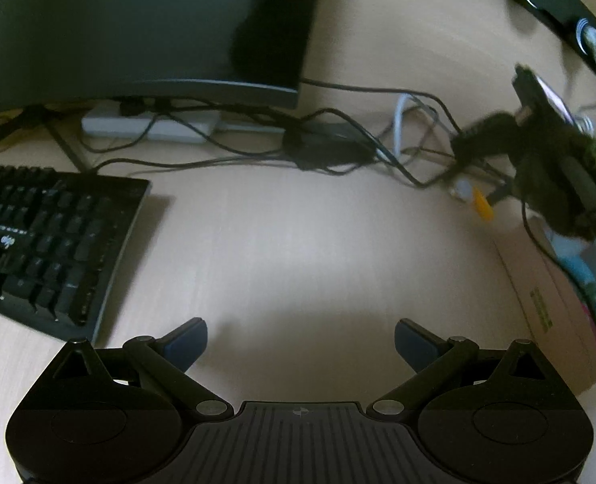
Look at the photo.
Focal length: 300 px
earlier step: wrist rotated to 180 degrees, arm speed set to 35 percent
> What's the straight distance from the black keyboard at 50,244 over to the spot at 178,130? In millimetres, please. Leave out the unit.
205
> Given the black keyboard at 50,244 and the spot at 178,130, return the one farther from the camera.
spot at 178,130
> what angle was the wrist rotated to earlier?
180 degrees
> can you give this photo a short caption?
robot gripper over a cluttered desk
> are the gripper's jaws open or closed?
the jaws are wide open, with a big gap between them.
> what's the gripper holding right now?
nothing
